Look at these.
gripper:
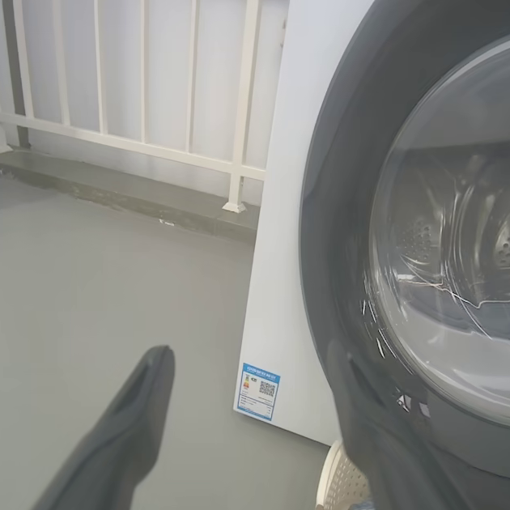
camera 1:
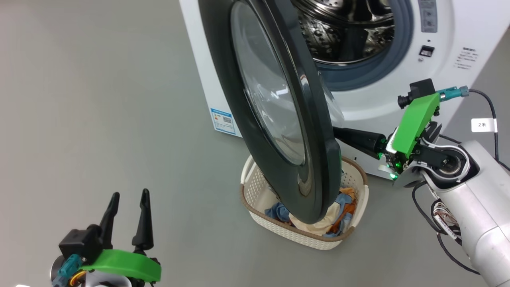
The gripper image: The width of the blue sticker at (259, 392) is 3 inches.
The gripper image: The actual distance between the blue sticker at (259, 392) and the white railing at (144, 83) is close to 40 inches.
